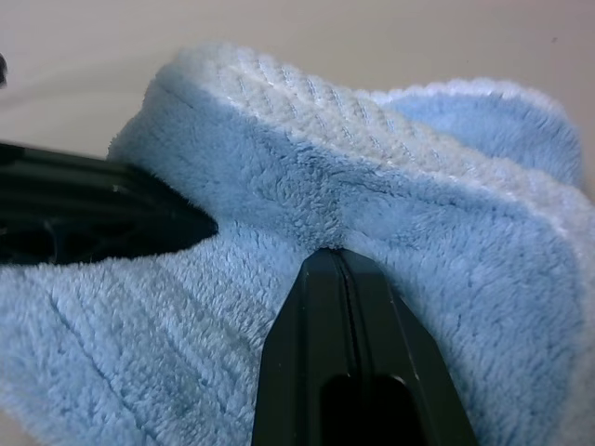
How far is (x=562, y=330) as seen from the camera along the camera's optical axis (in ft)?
0.209

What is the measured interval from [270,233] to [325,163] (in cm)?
2.3

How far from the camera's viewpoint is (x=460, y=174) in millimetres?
80

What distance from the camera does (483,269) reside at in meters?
0.074

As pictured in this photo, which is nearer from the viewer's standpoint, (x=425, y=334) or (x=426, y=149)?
(x=425, y=334)

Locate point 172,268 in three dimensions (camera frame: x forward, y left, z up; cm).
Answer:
(9.1, 3.0, -1.1)

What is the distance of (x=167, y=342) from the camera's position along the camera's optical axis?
0.243 feet

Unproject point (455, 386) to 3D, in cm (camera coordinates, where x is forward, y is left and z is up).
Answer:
(5.7, -2.5, -2.6)

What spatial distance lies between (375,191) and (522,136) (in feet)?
0.161

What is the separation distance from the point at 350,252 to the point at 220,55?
0.061m

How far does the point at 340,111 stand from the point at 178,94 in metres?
0.042

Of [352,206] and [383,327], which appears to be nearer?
[383,327]

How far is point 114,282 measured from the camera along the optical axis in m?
0.082

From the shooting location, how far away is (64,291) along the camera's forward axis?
75 mm

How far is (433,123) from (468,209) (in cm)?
4.1

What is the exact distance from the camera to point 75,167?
9.3 centimetres

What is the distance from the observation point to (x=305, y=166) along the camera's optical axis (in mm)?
88

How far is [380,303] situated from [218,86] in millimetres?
62

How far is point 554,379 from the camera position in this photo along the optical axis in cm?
6.2

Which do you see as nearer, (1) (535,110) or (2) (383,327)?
(2) (383,327)

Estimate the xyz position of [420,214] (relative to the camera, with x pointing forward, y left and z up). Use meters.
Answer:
(0.082, -0.029, 0.002)
